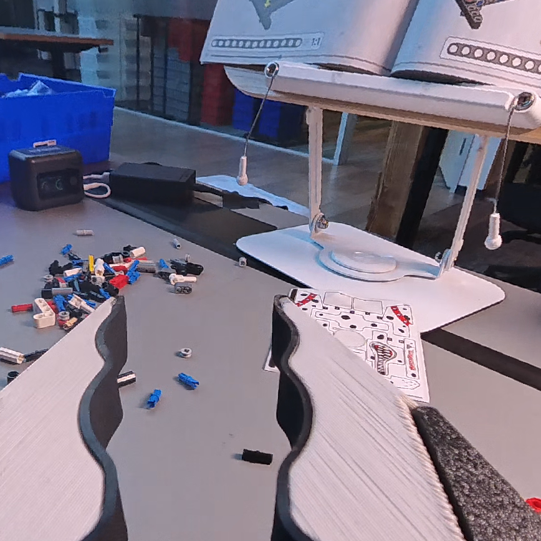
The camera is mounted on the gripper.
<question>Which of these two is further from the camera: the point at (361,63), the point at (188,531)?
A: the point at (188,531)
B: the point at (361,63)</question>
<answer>B</answer>
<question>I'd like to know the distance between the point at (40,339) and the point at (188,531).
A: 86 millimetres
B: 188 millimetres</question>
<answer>B</answer>
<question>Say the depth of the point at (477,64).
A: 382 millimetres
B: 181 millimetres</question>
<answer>A</answer>
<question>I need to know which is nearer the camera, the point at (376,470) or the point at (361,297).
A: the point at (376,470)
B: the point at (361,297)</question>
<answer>A</answer>
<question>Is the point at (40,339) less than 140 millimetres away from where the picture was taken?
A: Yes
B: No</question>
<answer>B</answer>
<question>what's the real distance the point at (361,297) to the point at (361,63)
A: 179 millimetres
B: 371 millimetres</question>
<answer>A</answer>
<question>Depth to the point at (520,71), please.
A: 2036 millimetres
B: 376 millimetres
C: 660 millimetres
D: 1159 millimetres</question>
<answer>B</answer>
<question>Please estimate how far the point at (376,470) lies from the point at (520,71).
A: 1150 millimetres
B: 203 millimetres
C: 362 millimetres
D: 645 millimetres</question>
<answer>C</answer>
